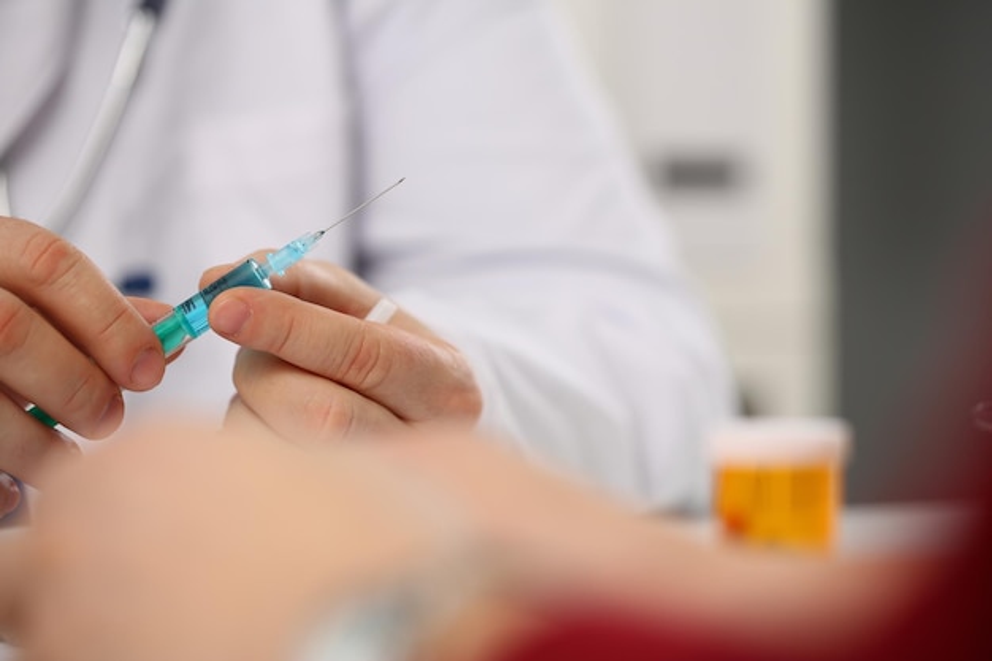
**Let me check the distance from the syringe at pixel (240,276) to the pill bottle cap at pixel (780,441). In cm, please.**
21.4 centimeters.

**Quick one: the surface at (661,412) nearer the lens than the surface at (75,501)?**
No.

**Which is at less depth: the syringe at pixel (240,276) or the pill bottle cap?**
The syringe.

